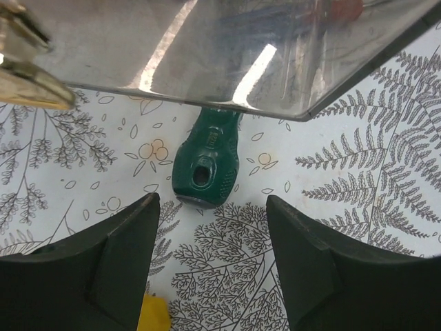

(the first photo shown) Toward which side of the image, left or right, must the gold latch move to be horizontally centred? right
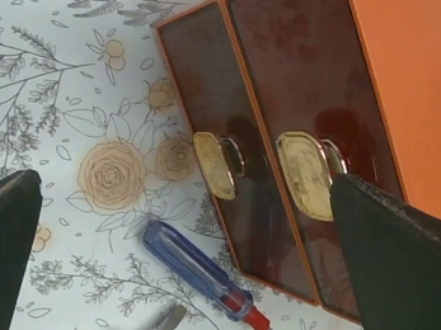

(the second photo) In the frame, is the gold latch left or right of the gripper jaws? right
